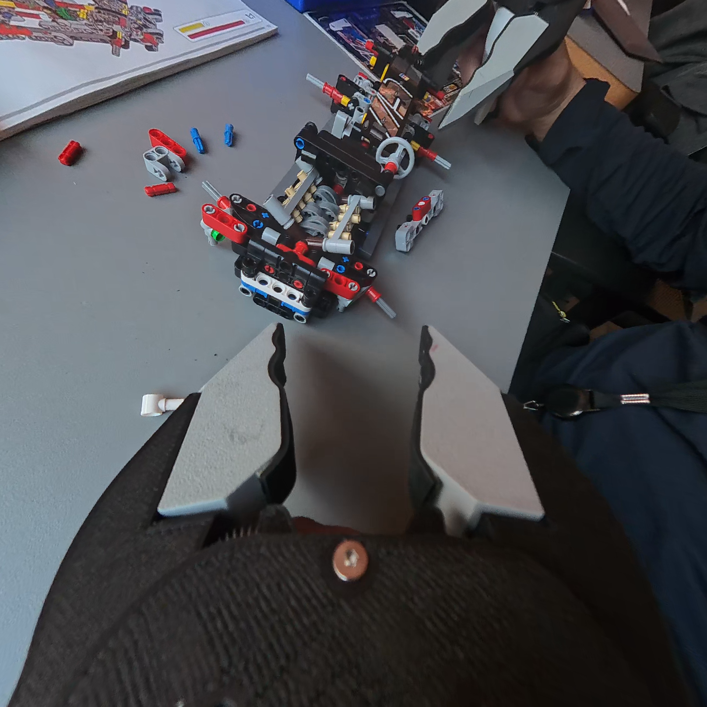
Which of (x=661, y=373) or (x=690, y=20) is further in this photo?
(x=690, y=20)

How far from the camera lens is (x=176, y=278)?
0.156 metres

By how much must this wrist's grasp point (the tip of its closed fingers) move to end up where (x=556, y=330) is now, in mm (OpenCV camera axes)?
(232, -12, 185)

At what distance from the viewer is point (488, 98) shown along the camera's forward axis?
0.243 m

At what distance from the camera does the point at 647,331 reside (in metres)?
0.255

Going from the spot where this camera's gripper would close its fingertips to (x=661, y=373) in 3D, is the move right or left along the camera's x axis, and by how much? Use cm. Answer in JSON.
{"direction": "right", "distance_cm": 22.6}

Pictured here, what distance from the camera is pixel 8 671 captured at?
9.2 cm

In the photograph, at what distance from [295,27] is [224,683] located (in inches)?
17.03

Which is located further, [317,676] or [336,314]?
[336,314]

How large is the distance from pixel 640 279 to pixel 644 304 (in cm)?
3.6

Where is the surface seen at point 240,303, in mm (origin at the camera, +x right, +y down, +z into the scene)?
(-62, -28, 163)

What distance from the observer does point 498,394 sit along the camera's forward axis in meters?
0.090

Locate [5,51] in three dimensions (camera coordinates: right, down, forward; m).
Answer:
(-0.194, -0.168, 0.165)

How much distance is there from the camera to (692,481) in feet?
0.562

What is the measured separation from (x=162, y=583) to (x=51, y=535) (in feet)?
0.334

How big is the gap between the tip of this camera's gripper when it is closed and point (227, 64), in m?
0.245

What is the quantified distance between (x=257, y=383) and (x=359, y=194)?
0.422 ft

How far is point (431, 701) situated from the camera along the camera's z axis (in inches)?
1.46

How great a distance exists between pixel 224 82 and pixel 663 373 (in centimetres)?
39.1

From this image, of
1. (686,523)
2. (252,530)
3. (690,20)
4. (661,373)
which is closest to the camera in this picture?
(252,530)

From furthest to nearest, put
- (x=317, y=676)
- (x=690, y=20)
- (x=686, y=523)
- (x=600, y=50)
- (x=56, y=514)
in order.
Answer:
(x=690, y=20) > (x=600, y=50) > (x=686, y=523) > (x=56, y=514) > (x=317, y=676)

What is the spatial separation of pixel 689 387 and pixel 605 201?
0.254 meters

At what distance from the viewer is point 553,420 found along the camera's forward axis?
241 mm

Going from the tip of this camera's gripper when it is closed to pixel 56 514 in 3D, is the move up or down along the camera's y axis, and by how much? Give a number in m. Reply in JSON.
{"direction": "down", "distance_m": 0.074}

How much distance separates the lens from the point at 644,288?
0.376 meters

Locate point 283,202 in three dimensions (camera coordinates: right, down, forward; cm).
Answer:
(-3.7, -8.0, 15.8)
